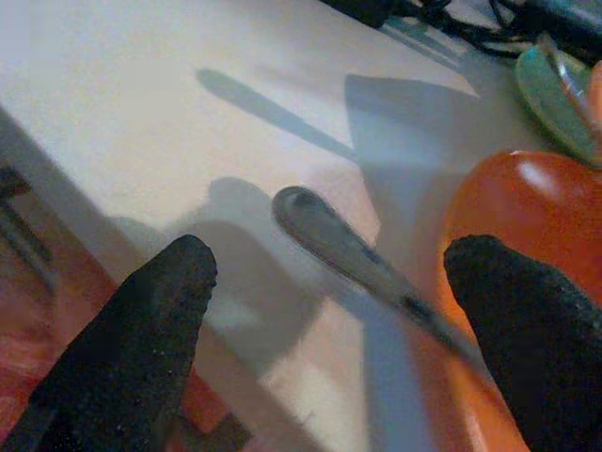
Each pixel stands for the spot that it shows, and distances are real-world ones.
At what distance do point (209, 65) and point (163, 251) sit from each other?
0.133m

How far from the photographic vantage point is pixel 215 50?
20.2 cm

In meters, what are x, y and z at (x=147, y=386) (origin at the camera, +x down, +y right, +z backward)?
(0.027, -0.027, -0.065)

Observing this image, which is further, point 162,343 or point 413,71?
point 413,71

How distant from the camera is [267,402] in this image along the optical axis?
10.8 centimetres

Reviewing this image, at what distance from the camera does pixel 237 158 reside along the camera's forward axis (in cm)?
15.7

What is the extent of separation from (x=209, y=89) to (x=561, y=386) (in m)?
0.171

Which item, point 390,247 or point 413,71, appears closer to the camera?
point 390,247

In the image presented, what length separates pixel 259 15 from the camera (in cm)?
24.2

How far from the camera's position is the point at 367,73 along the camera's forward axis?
23.7 centimetres

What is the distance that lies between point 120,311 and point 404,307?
8.0cm

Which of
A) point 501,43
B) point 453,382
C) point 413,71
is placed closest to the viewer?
point 453,382

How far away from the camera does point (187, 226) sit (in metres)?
0.130

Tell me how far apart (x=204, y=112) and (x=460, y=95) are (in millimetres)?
181

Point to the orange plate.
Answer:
(514, 235)

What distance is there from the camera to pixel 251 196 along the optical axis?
14.6 cm

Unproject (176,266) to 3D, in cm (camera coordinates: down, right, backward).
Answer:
(0.9, -2.8, -8.4)

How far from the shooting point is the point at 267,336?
0.114 metres
